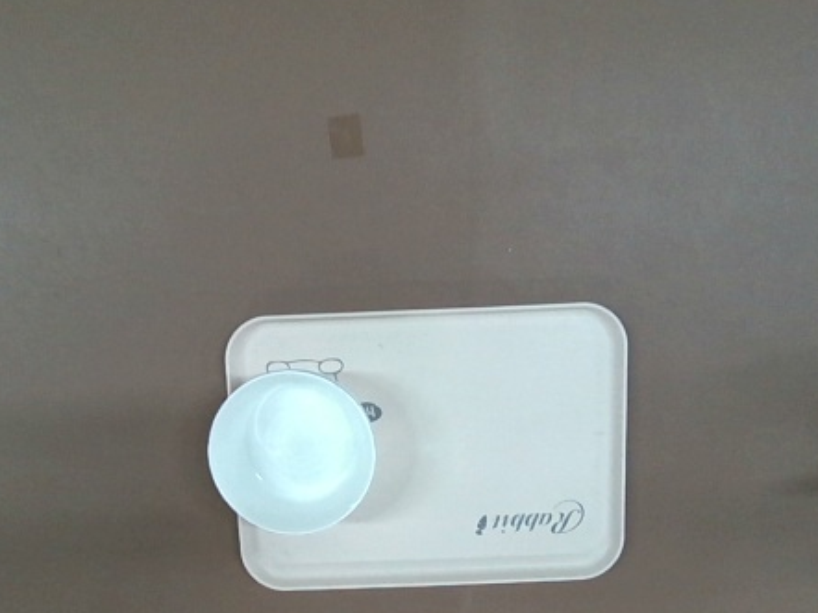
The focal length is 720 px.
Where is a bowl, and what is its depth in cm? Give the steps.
Location: (293, 450)
Edge pixels: (208, 452), (374, 452)
Apparent size = 374 - 208 = 166 px
True size ≈ 12.0 cm
Distance from the camera = focal length × true size / apparent size = 720 × 12.0 / 166 = 52.0 cm
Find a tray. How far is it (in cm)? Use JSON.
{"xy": [515, 406], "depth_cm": 55.9}
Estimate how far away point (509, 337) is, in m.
0.55
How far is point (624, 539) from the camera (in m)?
0.58
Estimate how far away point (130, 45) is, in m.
0.52
